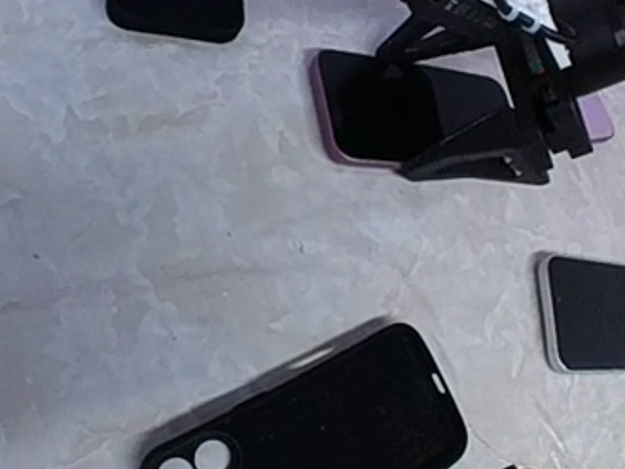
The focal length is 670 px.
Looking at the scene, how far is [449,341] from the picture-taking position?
345 millimetres

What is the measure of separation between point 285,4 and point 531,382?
0.858ft

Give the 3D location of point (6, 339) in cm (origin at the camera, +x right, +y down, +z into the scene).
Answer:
(-12.3, 4.4, 25.0)

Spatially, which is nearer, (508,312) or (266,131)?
(266,131)

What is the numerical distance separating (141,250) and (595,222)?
30.9 centimetres

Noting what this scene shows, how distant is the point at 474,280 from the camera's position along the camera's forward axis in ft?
1.206

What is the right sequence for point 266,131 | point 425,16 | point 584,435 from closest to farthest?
point 425,16 → point 266,131 → point 584,435

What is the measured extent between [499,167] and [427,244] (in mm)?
57

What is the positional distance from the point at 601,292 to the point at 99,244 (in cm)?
30.2

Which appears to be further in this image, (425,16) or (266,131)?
(266,131)

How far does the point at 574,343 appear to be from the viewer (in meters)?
0.373

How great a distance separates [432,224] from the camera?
369 mm

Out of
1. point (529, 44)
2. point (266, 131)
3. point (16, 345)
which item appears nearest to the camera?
point (16, 345)

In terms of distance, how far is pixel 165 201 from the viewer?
0.304 m

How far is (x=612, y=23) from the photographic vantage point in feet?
0.969

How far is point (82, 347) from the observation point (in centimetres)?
26.3

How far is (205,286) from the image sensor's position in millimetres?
297

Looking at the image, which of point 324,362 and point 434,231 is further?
point 434,231

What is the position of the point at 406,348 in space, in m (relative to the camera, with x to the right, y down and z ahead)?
(0.047, 0.056, 0.327)

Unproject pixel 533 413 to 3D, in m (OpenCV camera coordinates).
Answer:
(0.125, 0.099, 0.353)

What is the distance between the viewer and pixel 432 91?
0.398 m

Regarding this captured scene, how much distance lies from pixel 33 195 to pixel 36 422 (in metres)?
0.100

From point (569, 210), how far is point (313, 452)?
24.6cm
